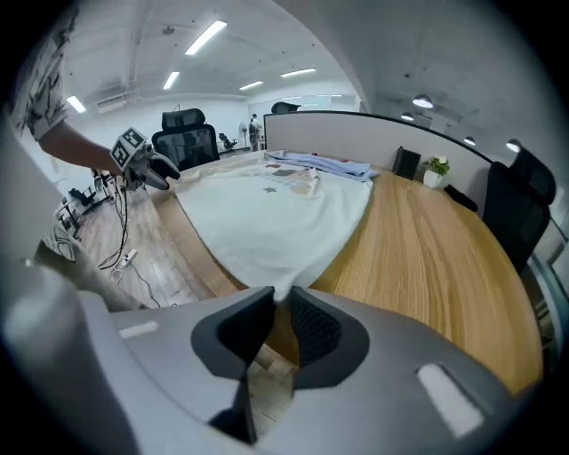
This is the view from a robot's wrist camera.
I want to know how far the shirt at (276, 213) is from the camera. The camera is 21.1 centimeters from the shirt at (276, 213).
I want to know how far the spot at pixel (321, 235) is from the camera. The camera is 16.8 centimeters from the spot at pixel (321, 235).
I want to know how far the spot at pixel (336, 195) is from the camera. The camera is 26.4 centimeters from the spot at pixel (336, 195).
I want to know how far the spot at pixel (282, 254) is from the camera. The camera is 14.4 centimeters from the spot at pixel (282, 254).
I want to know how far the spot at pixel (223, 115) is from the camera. The camera is 462.8 centimeters from the spot at pixel (223, 115).
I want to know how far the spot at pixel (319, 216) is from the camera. The camera is 20.4 centimeters from the spot at pixel (319, 216).
